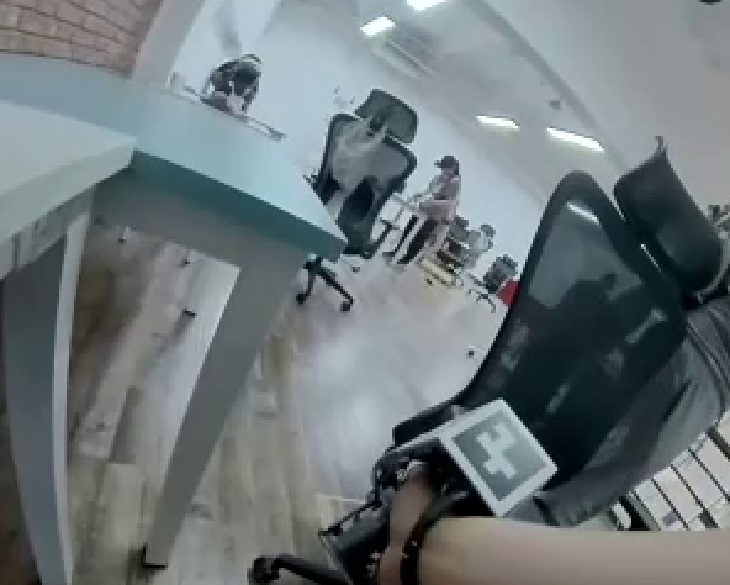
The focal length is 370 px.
Of the spot at [247, 253] and the spot at [408, 171], the one in front from the camera's view is the spot at [247, 253].
Relative to the camera, the spot at [129, 413] is deeper than the spot at [260, 285] by 51.4 cm.
Of the spot at [390, 159] and the spot at [107, 509], the one farther from the camera is the spot at [390, 159].
The spot at [82, 319] appears at a camera distance of 113.2 cm.
The distance of the spot at [390, 159] from the spot at [260, 285] is about 177.9 cm.
